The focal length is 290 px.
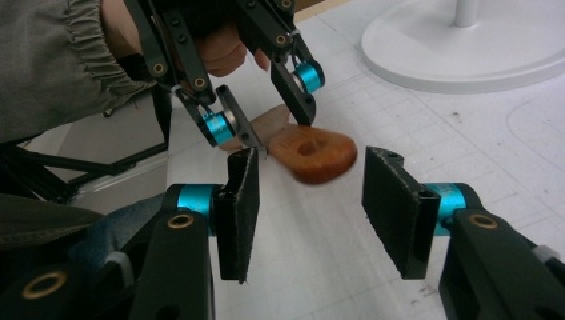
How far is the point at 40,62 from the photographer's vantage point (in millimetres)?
235

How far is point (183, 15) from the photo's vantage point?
158 millimetres

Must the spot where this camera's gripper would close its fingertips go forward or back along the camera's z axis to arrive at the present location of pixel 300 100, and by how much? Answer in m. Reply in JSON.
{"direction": "forward", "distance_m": 0.042}

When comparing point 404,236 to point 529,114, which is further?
point 529,114

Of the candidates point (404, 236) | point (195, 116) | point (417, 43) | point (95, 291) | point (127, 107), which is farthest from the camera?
point (127, 107)

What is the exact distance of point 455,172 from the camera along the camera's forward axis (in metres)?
0.198

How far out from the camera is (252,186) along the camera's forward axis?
96 millimetres

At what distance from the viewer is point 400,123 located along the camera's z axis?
0.803ft

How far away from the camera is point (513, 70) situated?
9.18 inches

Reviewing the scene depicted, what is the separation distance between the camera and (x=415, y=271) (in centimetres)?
8.1

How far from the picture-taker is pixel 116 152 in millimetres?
1579

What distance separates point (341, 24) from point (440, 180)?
11.52 inches

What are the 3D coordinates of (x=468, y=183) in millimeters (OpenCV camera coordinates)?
(123, 16, 190)

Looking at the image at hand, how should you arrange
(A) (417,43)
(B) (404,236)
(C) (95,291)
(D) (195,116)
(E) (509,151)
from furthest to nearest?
(A) (417,43) > (E) (509,151) > (D) (195,116) > (B) (404,236) > (C) (95,291)

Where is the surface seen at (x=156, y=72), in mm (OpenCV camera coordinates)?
(-65, -45, 149)

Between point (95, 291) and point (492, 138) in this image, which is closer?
point (95, 291)

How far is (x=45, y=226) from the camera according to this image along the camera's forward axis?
34.2 cm

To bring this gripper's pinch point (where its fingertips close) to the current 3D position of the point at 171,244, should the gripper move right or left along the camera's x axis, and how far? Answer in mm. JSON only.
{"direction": "left", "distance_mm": 32}

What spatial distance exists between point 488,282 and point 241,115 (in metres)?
0.123

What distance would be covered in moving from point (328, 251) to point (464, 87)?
0.597 feet

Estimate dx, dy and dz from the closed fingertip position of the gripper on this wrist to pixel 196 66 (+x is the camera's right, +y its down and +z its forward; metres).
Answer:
(-0.054, -0.055, 0.038)

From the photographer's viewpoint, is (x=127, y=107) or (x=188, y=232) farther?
(x=127, y=107)

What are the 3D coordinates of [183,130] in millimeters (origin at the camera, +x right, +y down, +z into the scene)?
(-117, -35, 340)

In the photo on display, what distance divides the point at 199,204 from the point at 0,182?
17.89 inches

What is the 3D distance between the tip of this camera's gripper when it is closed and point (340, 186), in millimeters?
113

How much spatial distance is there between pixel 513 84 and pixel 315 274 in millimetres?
219

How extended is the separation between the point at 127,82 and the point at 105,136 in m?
1.762
